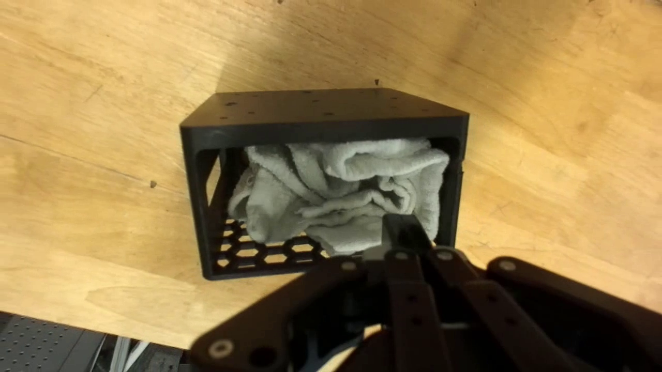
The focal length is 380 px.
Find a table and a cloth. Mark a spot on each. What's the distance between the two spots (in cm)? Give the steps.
Table: at (103, 232), depth: about 30.7 cm
Cloth: at (339, 193), depth: about 20.6 cm
Offset across the image: about 19.2 cm
Depth offset = 30.7 - 20.6 = 10.1 cm
Total distance = sqrt(offset across the image^2 + depth offset^2) = sqrt(19.2^2 + 10.1^2) = 21.7 cm
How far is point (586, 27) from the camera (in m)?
0.32
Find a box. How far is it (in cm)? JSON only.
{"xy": [321, 132], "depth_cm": 16.9}
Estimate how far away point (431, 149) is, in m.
0.20
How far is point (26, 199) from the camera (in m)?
0.29
